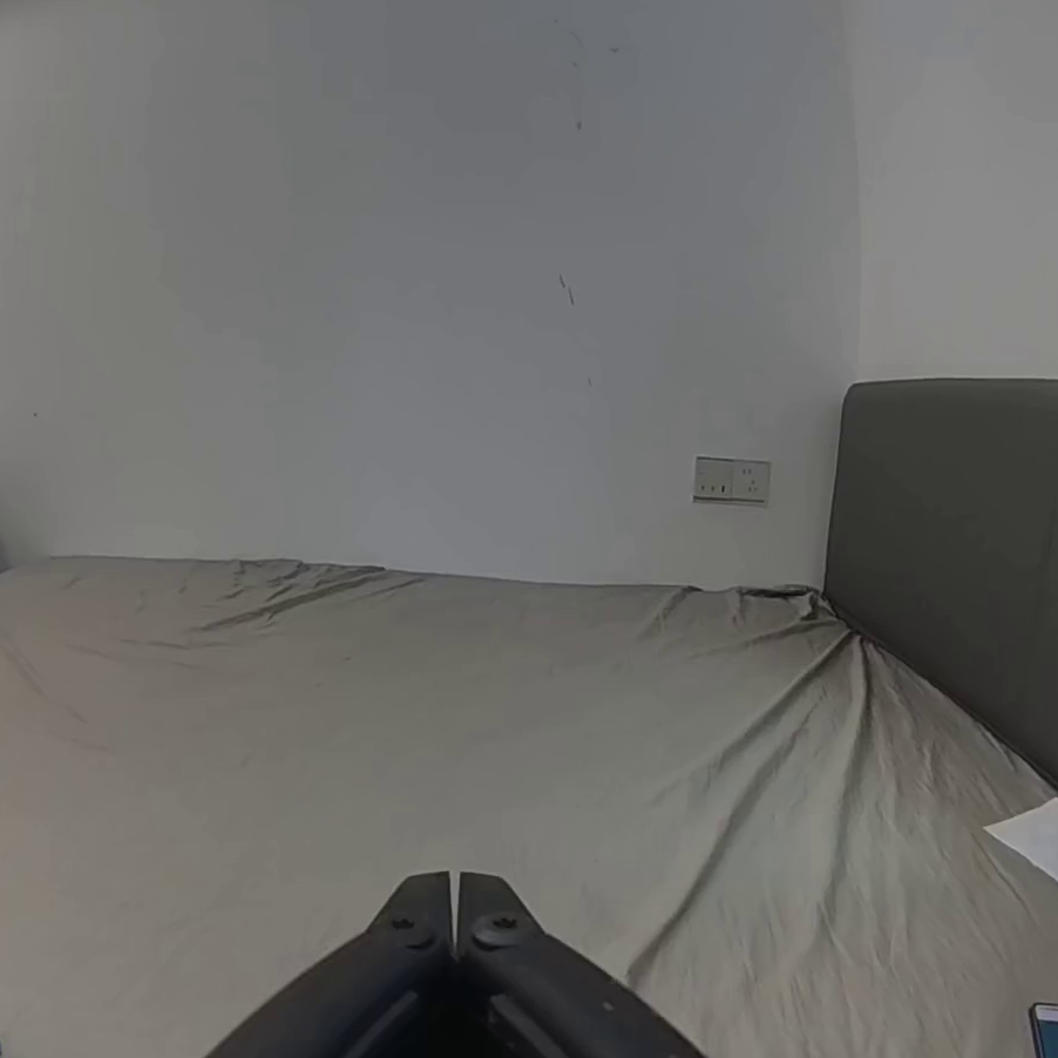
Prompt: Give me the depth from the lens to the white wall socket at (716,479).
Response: The white wall socket at (716,479) sits 140.6 centimeters from the camera.

